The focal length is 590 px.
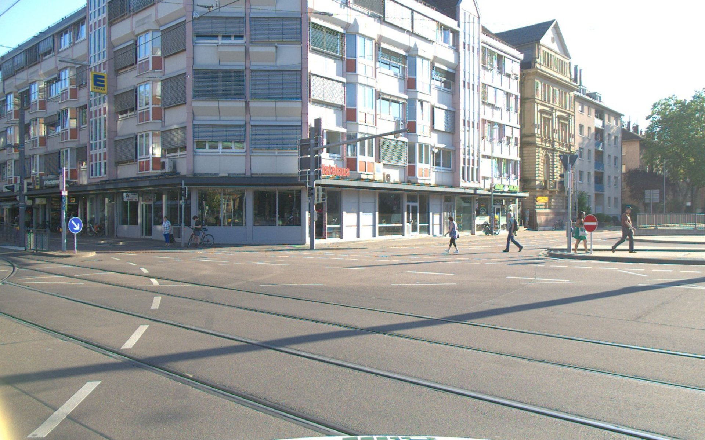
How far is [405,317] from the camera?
9.37 meters

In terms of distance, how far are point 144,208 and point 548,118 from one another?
4372cm

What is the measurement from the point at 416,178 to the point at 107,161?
2180 centimetres

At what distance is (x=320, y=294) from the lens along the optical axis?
1204cm

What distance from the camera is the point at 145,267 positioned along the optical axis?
19.0 metres

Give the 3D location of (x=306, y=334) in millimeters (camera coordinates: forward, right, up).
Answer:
(8070, -699, -1532)

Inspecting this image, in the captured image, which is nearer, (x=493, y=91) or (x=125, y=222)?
(x=125, y=222)

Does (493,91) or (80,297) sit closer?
(80,297)

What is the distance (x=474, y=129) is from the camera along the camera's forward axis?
49544 mm

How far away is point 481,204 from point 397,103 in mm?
13678

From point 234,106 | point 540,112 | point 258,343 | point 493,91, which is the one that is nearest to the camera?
point 258,343

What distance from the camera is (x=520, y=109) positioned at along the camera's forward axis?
2414 inches

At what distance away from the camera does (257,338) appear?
310 inches

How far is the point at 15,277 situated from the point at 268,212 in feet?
87.3

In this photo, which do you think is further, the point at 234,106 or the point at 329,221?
the point at 329,221

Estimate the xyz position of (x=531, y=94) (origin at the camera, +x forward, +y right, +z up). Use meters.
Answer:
(61.23, 17.92, 12.01)

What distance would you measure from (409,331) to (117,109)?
38.5 metres

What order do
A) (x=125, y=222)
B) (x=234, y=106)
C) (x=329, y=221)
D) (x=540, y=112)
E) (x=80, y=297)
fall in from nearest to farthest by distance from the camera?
(x=80, y=297) → (x=234, y=106) → (x=329, y=221) → (x=125, y=222) → (x=540, y=112)

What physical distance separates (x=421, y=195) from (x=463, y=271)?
31.3 metres

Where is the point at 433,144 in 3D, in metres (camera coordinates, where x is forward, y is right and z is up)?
(45.56, 5.78, 5.25)

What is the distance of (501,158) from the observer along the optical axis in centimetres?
5445

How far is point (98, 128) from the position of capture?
139 ft

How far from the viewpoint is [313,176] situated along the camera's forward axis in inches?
1241
